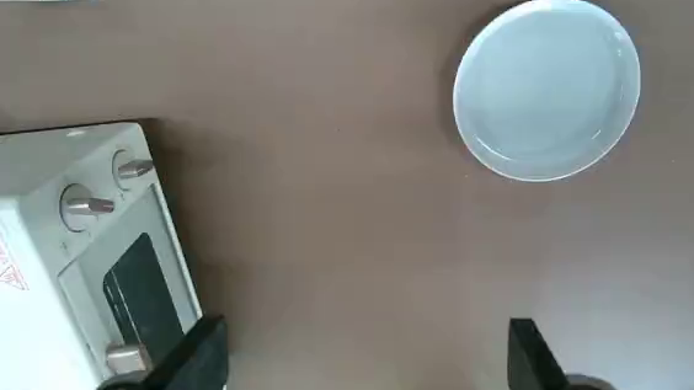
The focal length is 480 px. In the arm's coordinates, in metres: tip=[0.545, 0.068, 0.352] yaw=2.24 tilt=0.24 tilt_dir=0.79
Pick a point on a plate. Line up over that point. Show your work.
Plate: at (548, 78)
Going straight down, the gripper lands at: (382, 95)
Gap right in the image: about 0.167 m
Gap up in the image: about 0.017 m
Image right, in the arm's axes = (cos(yaw), sin(yaw)) = (cos(2.24), sin(2.24)) = (-0.620, 0.784)
Image up, in the arm's axes = (-sin(yaw), cos(yaw)) = (-0.784, -0.620)
Move = gap right * image right + gap up * image up = 0.167 * (-0.620, 0.784) + 0.017 * (-0.784, -0.620) = (-0.117, 0.120) m
Goal = tip + move = (0.545, 0.068) + (-0.117, 0.120) = (0.428, 0.188) m
Distance to move = sqrt((-0.117)^2 + 0.120^2) = 0.168 m
Lined up to begin with (within 0.02 m)? 0.168 >= 0.02, so no
